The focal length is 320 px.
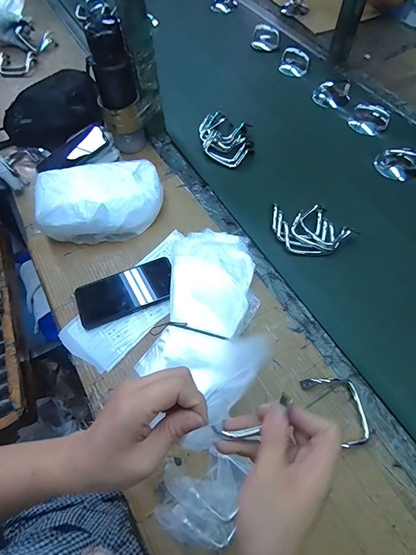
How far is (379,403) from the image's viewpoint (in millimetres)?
454

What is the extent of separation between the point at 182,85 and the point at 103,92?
0.900m

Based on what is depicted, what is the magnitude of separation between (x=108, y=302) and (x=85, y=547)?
312 mm

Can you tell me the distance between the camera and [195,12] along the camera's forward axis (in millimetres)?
1136

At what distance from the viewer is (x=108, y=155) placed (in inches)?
27.11

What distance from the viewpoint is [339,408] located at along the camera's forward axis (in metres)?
0.449

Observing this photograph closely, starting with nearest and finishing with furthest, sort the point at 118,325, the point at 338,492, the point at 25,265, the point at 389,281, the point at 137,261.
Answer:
the point at 338,492, the point at 118,325, the point at 137,261, the point at 389,281, the point at 25,265

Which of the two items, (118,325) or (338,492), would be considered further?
(118,325)

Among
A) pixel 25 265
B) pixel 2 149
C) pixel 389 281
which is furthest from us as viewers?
pixel 25 265

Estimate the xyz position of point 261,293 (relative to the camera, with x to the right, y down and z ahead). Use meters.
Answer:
(0.089, 0.027, 0.533)

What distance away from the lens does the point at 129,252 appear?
0.583m

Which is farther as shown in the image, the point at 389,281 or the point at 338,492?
the point at 389,281

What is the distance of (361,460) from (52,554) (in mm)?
357

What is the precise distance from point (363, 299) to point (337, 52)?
659mm

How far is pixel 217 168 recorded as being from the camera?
69.1cm

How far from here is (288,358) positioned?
19.14 inches

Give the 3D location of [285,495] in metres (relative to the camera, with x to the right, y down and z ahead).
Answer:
(0.058, 0.163, 0.242)

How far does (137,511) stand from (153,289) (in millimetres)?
299

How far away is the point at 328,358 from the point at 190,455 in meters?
0.240

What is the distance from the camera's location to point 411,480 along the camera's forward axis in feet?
1.334

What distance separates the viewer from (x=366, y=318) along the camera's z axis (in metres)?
0.649

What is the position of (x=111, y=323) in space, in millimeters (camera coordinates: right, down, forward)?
(-152, 72, 511)

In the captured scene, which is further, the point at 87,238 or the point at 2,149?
the point at 2,149
